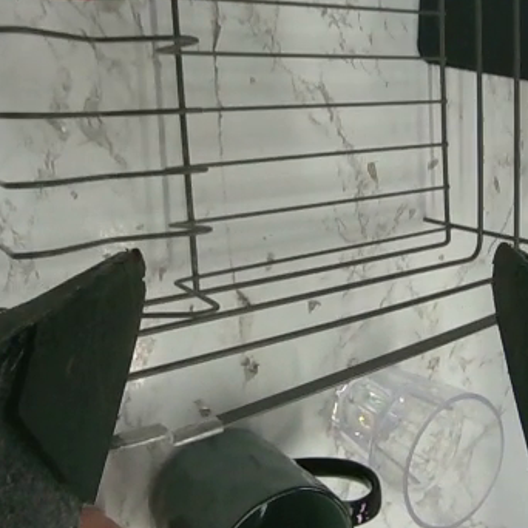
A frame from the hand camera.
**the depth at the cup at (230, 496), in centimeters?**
About 30.2 cm.

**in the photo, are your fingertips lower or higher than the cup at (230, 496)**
Higher.

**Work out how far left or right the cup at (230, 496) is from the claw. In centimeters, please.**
Left 4.5 cm.

